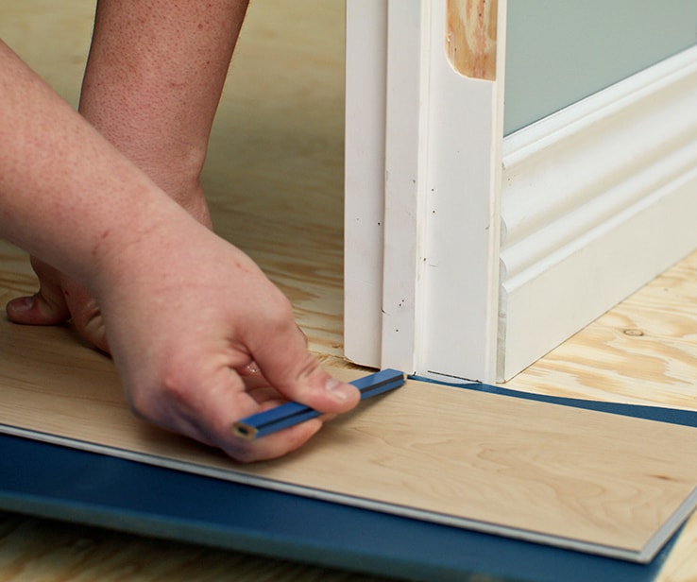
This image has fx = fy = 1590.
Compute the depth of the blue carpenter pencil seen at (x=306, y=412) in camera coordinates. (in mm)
approx. 1046 millimetres
